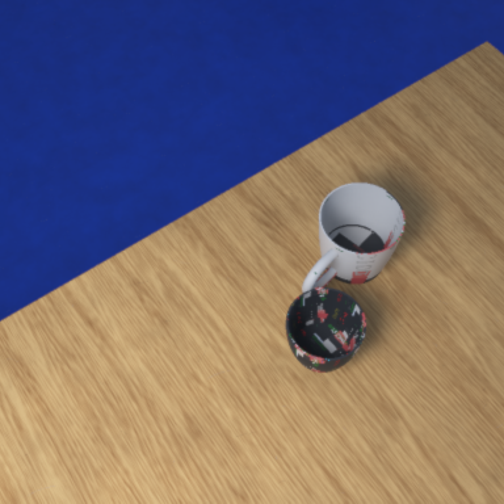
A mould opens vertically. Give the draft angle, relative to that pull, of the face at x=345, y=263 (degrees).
5°.
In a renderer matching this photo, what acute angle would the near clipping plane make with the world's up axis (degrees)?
60°.
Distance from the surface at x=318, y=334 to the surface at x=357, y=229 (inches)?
5 inches.
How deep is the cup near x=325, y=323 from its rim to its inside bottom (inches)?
2 inches.
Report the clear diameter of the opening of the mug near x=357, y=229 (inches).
3 inches.
